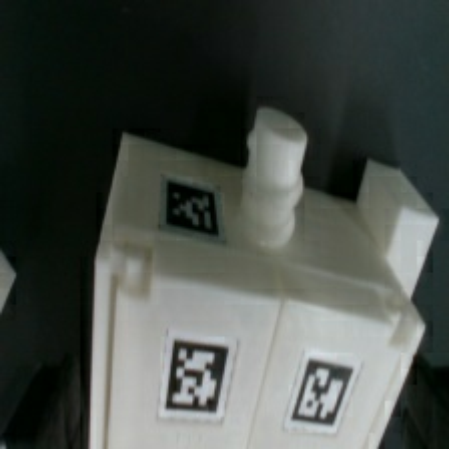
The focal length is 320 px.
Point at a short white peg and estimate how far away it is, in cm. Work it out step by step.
Pixel: (275, 171)
Opposite edges: (245, 175), (303, 181)
Apparent size = √((303 - 245)² + (181 - 175)²) = 58 px
True size ≈ 2.3 cm
Depth = focal length · true size / apparent size = 320 · 2.3 / 58 = 12.7 cm
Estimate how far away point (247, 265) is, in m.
0.115
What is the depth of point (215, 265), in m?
0.110
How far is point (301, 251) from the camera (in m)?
0.130
